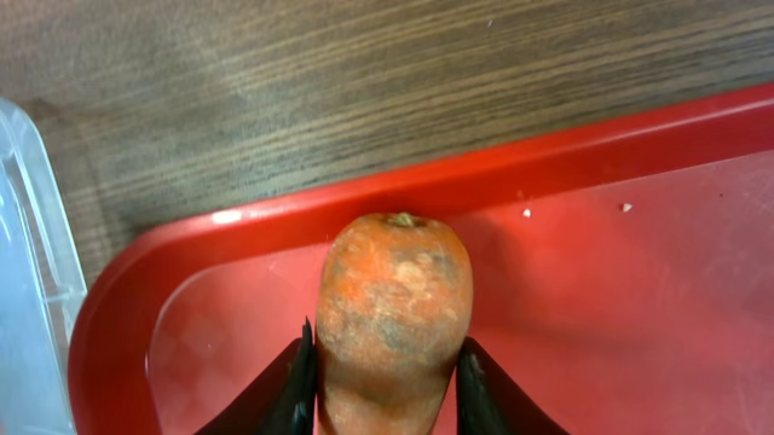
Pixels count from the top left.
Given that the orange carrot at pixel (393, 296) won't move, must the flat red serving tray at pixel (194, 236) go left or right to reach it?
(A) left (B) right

B

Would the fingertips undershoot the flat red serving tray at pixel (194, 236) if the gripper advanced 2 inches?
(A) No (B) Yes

A

